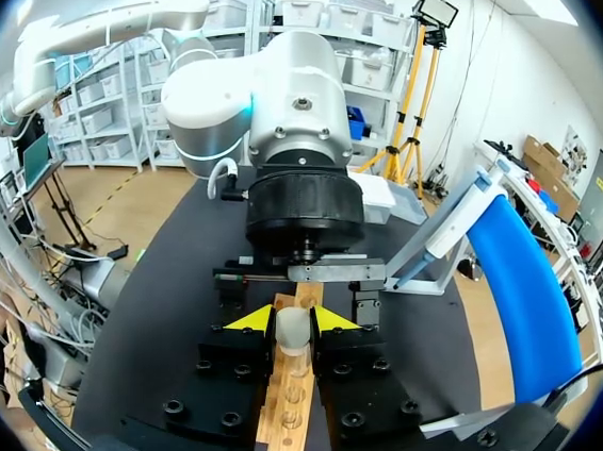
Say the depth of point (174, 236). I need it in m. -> 0.442 m.
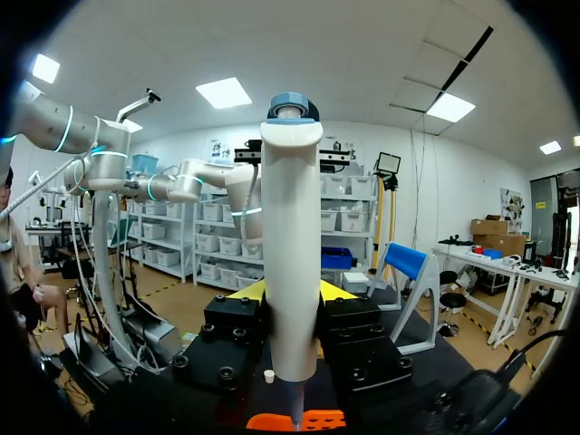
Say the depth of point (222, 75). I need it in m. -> 1.682 m.
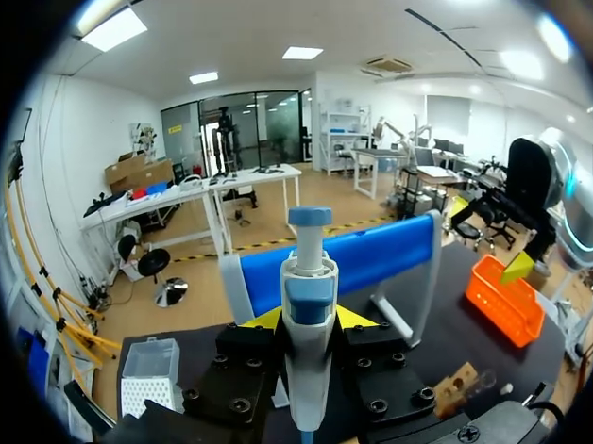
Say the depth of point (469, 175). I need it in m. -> 1.658 m.
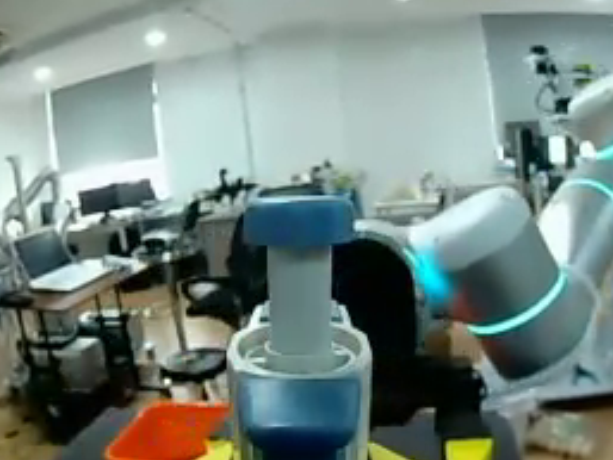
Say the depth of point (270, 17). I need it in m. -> 4.600 m.
